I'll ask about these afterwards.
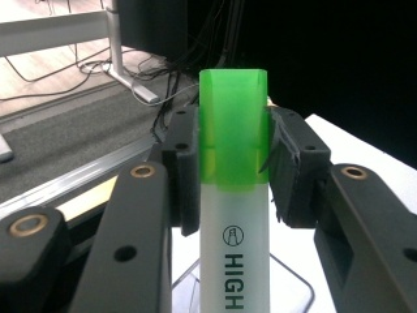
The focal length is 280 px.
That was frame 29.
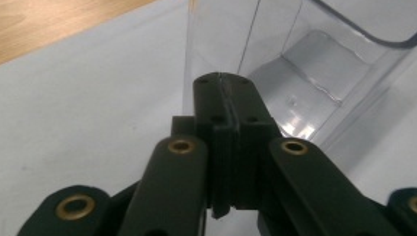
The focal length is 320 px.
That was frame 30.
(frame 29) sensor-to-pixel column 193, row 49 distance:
164.5 cm.
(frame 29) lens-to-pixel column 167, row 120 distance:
155.4 cm.
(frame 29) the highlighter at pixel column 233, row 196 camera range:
9.3 cm.
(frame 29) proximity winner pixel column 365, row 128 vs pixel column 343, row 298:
Pixel column 343, row 298.
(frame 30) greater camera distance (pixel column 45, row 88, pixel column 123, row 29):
Pixel column 123, row 29.
